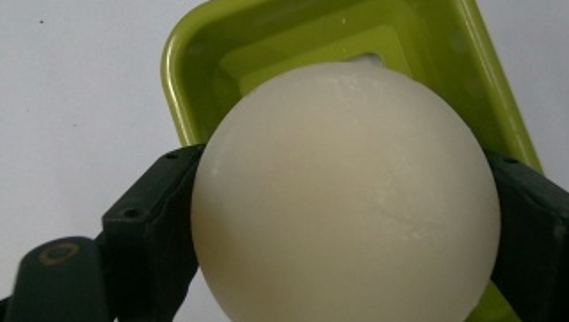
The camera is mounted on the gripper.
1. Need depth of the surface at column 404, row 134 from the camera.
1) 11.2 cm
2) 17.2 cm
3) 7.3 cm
3)
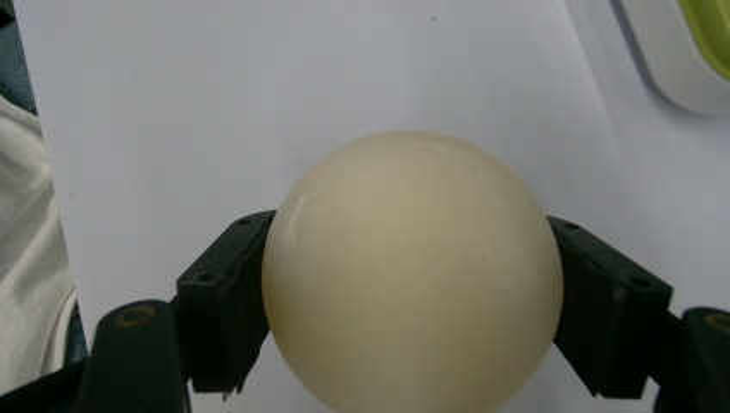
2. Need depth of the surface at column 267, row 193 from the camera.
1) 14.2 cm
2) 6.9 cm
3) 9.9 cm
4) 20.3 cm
1)
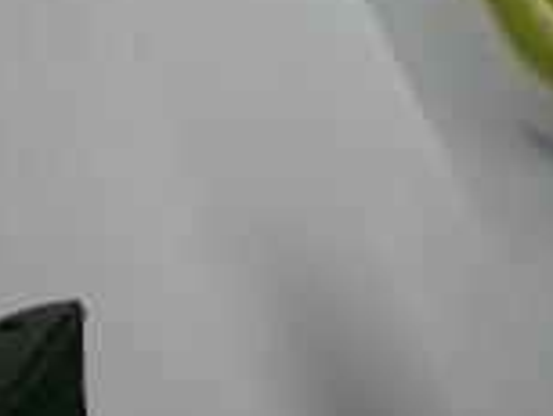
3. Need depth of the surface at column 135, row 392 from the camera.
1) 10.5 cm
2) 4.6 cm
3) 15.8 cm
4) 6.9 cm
3)
